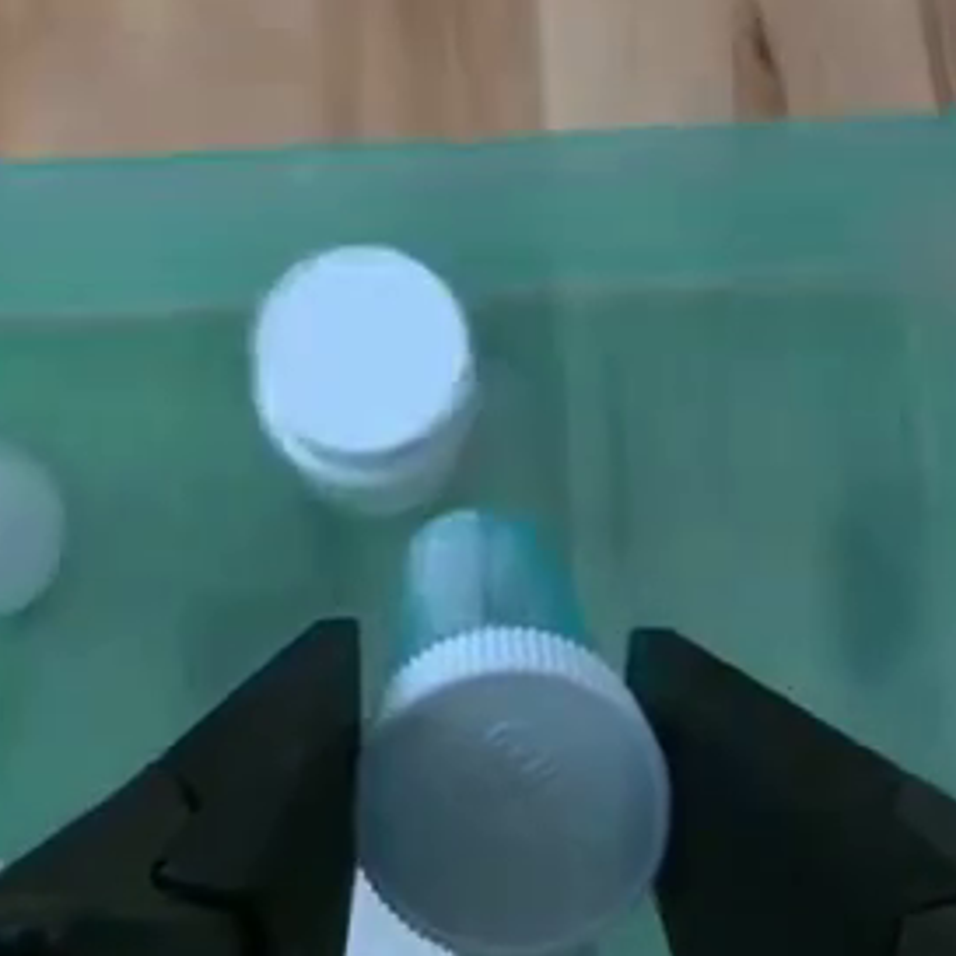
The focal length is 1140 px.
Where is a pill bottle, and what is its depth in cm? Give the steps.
Pixel: (499, 758)
Edge pixels: (369, 733), (653, 733)
Span in the image = 653 - 369 = 284 px
Real span: about 2.2 cm
Distance = focal length * real span / span in the image = 1140 * 2.2 / 284 = 8.8 cm
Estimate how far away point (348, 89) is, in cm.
27.1
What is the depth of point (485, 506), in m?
0.255
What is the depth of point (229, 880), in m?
0.061
